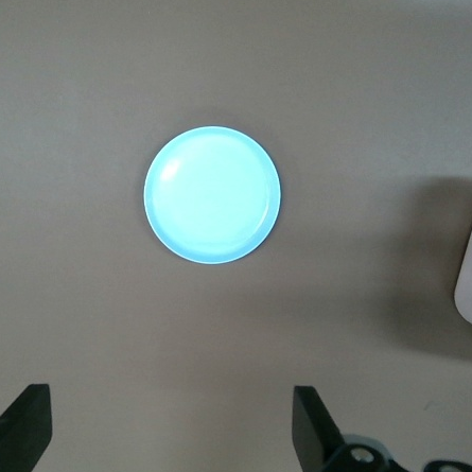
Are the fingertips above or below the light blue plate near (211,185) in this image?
below
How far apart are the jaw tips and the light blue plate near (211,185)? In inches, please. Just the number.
17.3
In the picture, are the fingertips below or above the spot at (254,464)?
above
